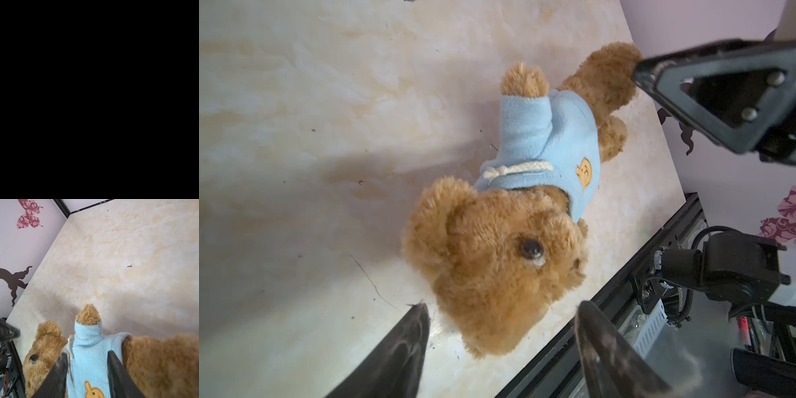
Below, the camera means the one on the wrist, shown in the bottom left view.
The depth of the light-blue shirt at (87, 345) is 0.164 m.
